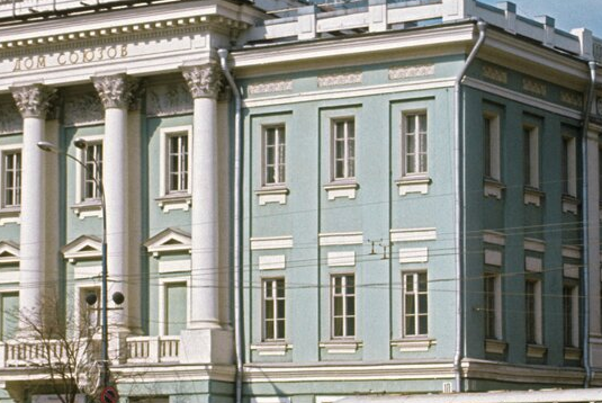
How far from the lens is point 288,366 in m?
48.3

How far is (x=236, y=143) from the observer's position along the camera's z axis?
49875mm

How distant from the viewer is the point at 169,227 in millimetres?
50494

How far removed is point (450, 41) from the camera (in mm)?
46161

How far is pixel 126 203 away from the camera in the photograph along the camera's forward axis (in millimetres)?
50623

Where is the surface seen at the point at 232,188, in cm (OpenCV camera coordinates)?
(-199, -37, 4996)

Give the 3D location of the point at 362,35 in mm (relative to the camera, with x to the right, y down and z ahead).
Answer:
(1717, -4589, 47493)

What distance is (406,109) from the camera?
156 feet

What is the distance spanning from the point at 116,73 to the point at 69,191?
14.6 feet

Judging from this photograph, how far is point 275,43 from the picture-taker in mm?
49258

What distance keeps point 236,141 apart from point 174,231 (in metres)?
3.21

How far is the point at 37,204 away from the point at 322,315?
983cm

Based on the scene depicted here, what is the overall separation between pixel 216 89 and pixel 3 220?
9043mm

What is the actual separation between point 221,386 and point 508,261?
29.1 ft

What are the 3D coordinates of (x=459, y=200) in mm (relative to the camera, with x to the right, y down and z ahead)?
(4307, -19, 46331)

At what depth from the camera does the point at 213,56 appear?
49.2m

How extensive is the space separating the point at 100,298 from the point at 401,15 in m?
12.5

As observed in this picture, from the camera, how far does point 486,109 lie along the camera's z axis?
47.7 metres
